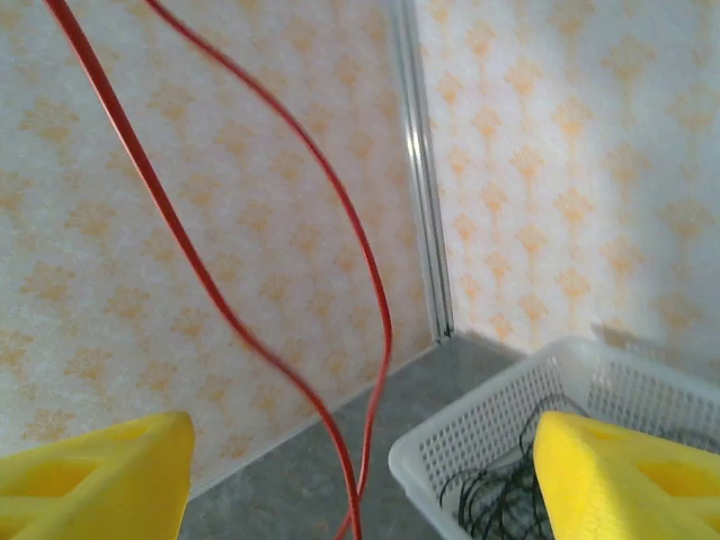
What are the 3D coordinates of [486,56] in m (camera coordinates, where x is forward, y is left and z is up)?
(0.646, -0.187, 0.316)

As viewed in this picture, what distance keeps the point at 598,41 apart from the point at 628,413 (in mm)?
470

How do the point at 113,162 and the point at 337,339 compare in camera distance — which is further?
the point at 337,339

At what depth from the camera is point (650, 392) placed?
1.792ft

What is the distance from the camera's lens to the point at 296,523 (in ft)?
1.841

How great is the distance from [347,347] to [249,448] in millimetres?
246

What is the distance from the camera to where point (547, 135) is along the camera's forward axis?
0.614 metres

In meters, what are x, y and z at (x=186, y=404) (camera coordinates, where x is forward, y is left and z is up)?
(0.691, 0.272, -0.210)

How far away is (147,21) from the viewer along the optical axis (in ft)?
1.815

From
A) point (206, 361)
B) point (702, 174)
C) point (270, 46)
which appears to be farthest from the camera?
point (206, 361)

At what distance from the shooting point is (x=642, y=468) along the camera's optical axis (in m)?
0.069

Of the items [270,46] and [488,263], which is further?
[488,263]

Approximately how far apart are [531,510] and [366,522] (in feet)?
0.644

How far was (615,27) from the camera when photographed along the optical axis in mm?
494

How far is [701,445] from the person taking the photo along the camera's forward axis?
50.5cm

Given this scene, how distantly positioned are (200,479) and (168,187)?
0.477m

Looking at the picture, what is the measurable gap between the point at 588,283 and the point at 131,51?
2.292 ft

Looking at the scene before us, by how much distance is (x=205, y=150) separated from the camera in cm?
62.5

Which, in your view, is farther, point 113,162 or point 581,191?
point 581,191

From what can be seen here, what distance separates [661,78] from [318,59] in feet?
1.529

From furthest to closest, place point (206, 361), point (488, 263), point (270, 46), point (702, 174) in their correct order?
point (488, 263), point (206, 361), point (270, 46), point (702, 174)

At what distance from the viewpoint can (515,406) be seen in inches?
23.20

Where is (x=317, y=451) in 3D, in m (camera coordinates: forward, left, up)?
(0.670, 0.065, -0.276)
